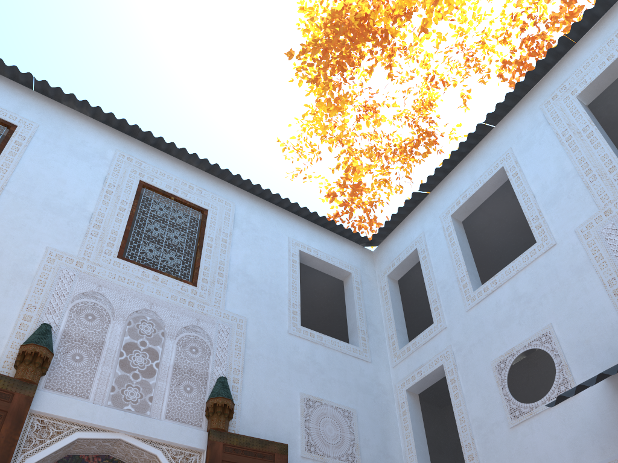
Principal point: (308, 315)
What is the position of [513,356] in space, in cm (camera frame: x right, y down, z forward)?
(147, 30, 381)

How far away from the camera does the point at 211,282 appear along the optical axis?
439 cm

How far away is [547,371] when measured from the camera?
742 centimetres

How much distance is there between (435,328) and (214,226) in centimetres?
219

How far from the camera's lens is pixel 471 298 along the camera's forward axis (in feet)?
14.4

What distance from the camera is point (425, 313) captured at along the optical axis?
22.9 feet

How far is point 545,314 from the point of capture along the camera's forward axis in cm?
370

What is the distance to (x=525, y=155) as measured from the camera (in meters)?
4.41

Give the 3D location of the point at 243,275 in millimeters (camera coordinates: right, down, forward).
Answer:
(-578, -351, 4662)

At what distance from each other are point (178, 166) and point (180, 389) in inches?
93.7

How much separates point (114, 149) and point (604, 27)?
13.6 ft

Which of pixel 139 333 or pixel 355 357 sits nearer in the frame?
pixel 139 333

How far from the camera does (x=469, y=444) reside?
3.90 metres

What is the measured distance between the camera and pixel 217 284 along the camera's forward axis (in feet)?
14.5

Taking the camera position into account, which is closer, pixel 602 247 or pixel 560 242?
pixel 602 247

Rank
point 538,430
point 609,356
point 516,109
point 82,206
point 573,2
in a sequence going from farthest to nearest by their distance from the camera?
point 573,2
point 516,109
point 82,206
point 538,430
point 609,356

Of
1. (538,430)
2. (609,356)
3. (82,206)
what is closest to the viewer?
(609,356)

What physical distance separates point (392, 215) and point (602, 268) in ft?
8.46

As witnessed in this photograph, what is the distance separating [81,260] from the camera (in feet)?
12.5

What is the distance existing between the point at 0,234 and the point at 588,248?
13.0 ft

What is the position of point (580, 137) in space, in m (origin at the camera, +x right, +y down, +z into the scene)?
(2.03, -1.33, 3.95)

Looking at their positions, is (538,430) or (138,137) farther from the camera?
(138,137)

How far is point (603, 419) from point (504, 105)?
3.03 metres
